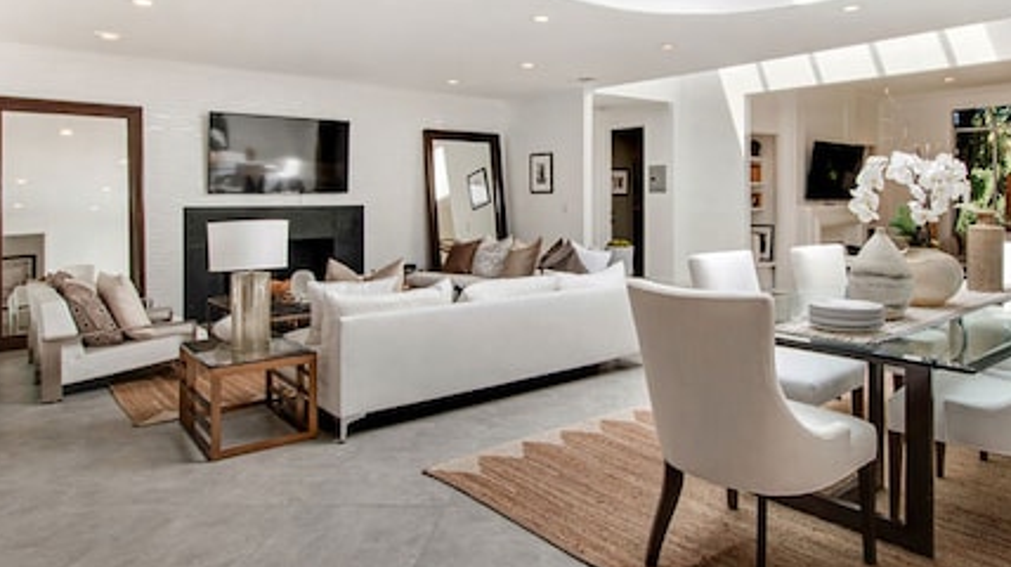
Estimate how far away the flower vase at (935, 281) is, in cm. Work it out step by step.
Edges: (935, 248), (935, 306)
True size ≈ 25.9 cm
Apparent size = 306 − 248 = 58 px
Focal length ≈ 700 px
Distance = focal length × true size / apparent size = 700 × 25.9 / 58 = 312.6 cm
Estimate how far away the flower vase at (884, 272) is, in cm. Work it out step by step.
Edges: (888, 235), (888, 317)
True size ≈ 34.2 cm
Apparent size = 317 − 235 = 82 px
Distance = focal length × true size / apparent size = 700 × 34.2 / 82 = 292.0 cm
